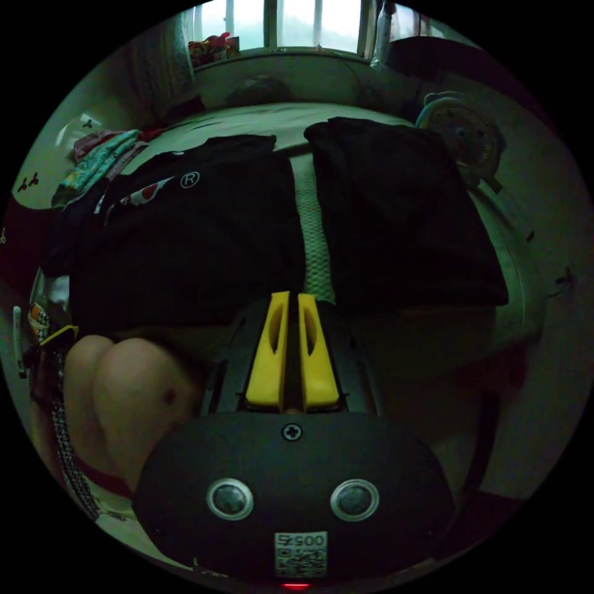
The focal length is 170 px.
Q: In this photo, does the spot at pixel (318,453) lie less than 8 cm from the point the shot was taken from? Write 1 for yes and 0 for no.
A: 1
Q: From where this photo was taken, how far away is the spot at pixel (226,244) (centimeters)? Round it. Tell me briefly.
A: That's 21 cm.
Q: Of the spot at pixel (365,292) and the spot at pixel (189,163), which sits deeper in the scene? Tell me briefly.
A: The spot at pixel (189,163), it's more distant.
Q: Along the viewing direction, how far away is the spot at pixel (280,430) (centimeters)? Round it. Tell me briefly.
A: Maybe 5 cm.
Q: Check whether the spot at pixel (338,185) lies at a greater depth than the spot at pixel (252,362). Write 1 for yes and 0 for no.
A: 1
